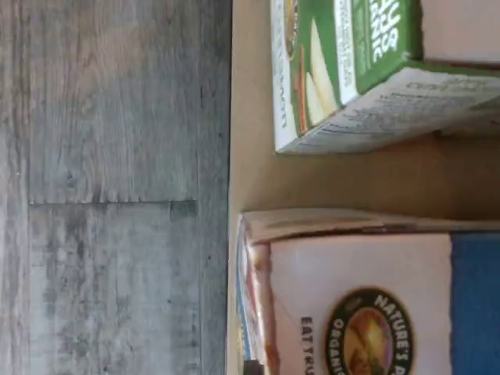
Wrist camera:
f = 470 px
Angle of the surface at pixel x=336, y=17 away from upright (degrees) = 4
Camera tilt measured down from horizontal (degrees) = 87
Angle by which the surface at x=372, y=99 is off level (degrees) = 90
